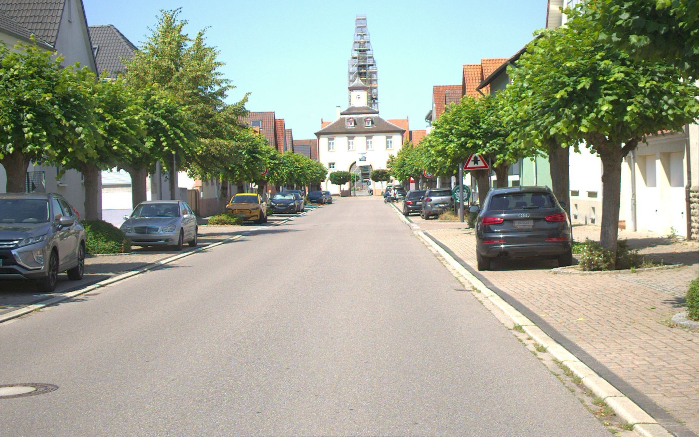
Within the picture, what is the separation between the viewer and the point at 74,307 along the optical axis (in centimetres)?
1820

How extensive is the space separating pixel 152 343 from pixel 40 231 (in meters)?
8.36

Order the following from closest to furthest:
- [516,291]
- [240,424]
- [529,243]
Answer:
[240,424] < [516,291] < [529,243]

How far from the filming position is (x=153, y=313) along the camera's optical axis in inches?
642

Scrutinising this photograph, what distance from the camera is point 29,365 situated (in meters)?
11.5

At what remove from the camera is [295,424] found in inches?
321

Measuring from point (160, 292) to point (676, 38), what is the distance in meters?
9.98

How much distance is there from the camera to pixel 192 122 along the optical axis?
39537mm

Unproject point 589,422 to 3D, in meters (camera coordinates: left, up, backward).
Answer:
(-1.65, -1.41, -8.49)

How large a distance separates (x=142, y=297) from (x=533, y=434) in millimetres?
12370

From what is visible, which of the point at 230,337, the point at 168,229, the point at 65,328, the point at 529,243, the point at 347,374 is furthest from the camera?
the point at 168,229

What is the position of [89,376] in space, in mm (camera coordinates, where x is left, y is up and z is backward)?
(2175, -1355, -10524)

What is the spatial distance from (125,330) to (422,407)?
633 centimetres

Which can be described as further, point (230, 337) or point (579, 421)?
point (230, 337)

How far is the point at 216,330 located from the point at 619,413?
5.99 m

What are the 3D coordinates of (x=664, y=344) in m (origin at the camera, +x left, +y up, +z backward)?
(-3.10, -1.26, -12.21)

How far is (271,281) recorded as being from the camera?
2159cm

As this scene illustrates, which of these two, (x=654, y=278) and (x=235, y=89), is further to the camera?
(x=235, y=89)

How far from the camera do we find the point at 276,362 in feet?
36.0

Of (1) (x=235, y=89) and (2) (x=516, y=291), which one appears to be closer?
(2) (x=516, y=291)

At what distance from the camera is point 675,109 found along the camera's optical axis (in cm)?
2076

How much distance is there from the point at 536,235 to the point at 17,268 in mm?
9478

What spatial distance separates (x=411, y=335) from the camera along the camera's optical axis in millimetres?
13289
